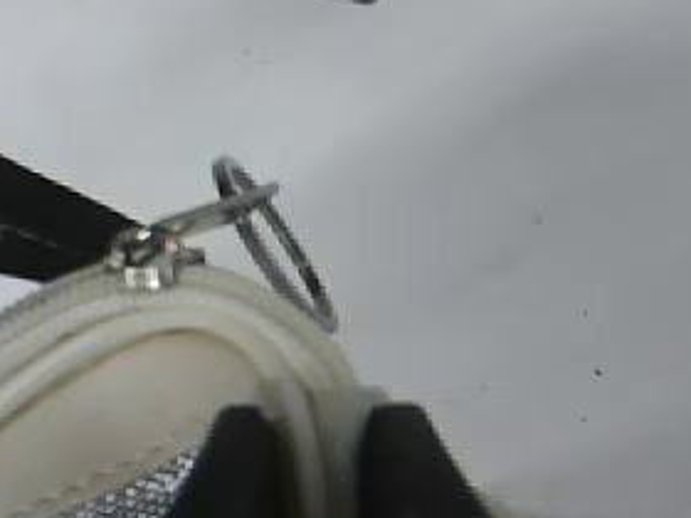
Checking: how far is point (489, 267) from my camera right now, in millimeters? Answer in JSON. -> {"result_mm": 249}
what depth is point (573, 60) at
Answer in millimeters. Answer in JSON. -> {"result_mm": 260}
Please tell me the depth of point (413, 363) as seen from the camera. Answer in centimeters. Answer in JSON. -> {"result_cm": 24.7}
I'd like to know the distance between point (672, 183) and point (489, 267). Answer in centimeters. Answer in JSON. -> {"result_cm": 4.0}
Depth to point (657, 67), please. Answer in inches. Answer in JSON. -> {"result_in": 9.9}
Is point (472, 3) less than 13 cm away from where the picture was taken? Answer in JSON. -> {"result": false}
